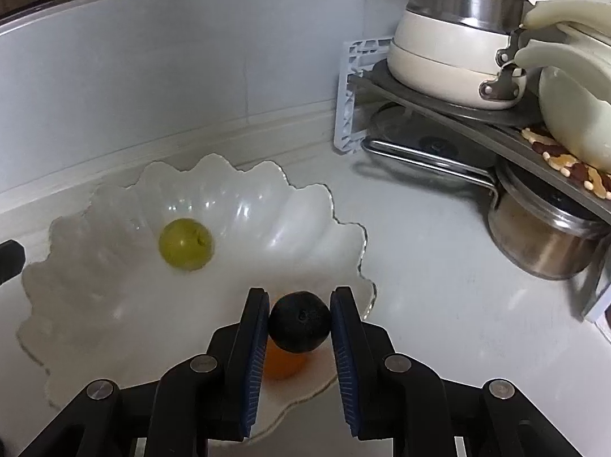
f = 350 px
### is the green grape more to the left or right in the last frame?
left

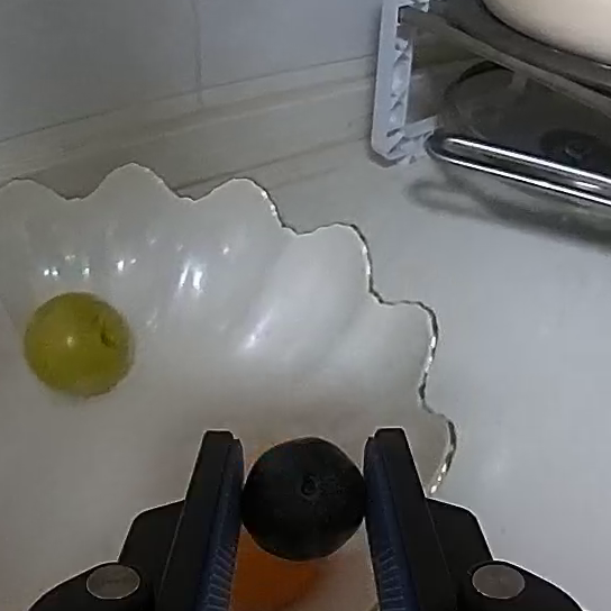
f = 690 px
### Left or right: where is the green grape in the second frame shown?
left

